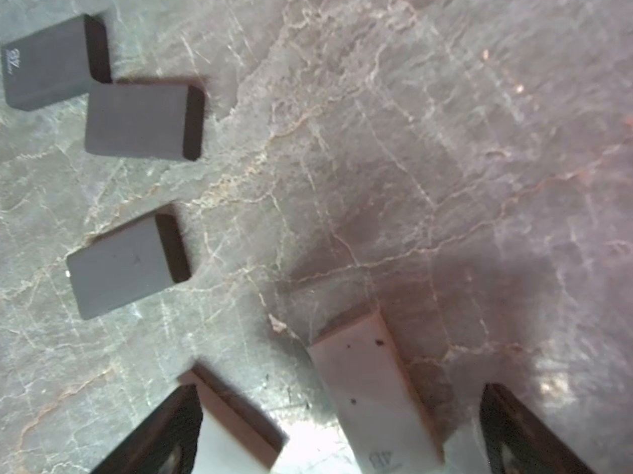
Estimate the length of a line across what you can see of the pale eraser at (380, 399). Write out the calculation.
Actual size ≈ 2.5 cm
Edges: (338, 418), (411, 386)
Apparent size = √((411 - 338)² + (418 - 386)²) = 80 px
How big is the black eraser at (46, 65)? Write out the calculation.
Actual size ≈ 4.7 cm
Edges: (3, 80), (107, 46)
Apparent size = √((107 - 3)² + (80 - 46)²) = 109 px
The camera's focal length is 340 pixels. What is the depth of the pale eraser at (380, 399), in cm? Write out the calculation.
Depth = focal length · actual size / apparent size = 340 · 2.5 / 80 = 10.6 cm
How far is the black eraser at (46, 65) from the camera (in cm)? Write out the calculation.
Depth = focal length · actual size / apparent size = 340 · 4.7 / 109 = 14.7 cm
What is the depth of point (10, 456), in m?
0.15
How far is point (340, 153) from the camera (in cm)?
11.6
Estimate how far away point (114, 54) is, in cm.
13.9
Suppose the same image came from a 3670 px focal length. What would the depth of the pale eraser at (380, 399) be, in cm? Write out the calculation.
Depth = focal length · actual size / apparent size = 3670 · 2.5 / 80 = 114.7 cm
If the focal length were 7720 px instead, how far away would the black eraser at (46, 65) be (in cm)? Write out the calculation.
Depth = focal length · actual size / apparent size = 7720 · 4.7 / 109 = 332.9 cm
